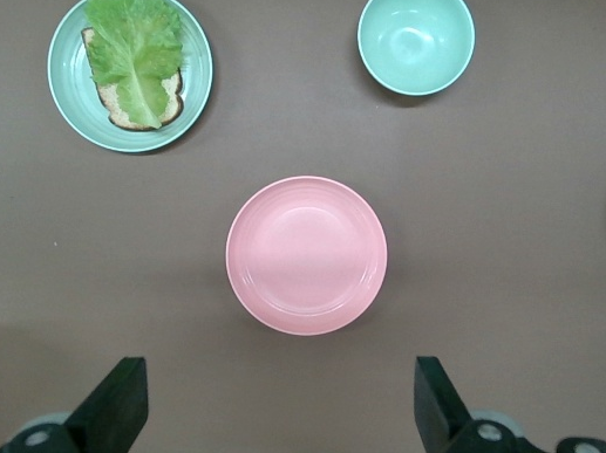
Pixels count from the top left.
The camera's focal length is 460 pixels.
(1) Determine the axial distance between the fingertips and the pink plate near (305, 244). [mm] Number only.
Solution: 409
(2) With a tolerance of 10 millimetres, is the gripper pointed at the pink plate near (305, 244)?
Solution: No.
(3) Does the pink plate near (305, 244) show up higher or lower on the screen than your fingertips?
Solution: Higher.
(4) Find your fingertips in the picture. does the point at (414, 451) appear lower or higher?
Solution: Lower.
